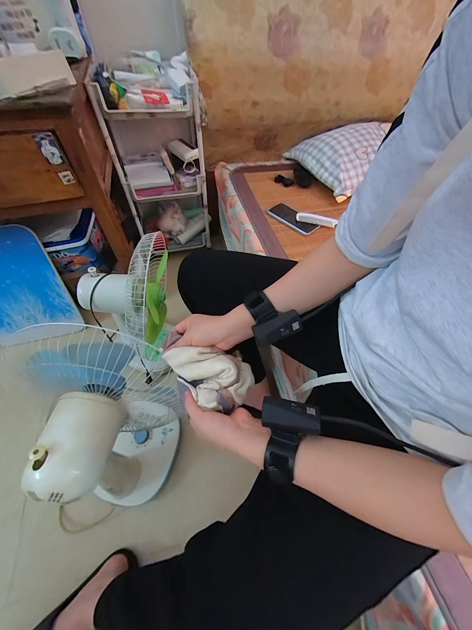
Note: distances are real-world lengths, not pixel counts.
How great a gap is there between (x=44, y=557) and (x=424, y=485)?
2.745 feet

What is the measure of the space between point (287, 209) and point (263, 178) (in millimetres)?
217

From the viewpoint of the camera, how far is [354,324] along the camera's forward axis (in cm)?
33.1

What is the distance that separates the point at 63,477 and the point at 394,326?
483 millimetres

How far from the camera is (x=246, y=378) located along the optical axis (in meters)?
0.39

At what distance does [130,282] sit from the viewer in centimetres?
63.7

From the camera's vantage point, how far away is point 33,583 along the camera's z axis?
0.54 meters

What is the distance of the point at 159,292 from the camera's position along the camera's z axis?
641 mm

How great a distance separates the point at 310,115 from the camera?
91.6cm

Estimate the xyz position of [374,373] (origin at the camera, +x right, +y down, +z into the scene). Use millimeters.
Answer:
(174, 74, 305)

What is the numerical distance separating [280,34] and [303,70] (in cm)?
12.1

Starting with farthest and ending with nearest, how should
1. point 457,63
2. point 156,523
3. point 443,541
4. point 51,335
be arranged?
point 51,335 > point 156,523 > point 443,541 > point 457,63

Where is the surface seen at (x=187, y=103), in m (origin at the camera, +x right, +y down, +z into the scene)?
(-0.145, -0.626, 0.715)

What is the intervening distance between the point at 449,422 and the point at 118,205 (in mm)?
1089

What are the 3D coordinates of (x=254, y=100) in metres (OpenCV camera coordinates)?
(0.063, -0.743, 0.838)

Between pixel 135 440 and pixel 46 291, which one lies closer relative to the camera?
pixel 135 440

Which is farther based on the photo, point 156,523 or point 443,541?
point 156,523

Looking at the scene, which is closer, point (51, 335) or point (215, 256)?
point (215, 256)

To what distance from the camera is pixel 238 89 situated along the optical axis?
31.51 inches

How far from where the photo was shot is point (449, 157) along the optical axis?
0.652 ft

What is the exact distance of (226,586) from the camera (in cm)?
29.6

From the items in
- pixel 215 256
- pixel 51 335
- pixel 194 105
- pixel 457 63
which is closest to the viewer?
pixel 457 63

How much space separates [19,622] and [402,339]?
925mm
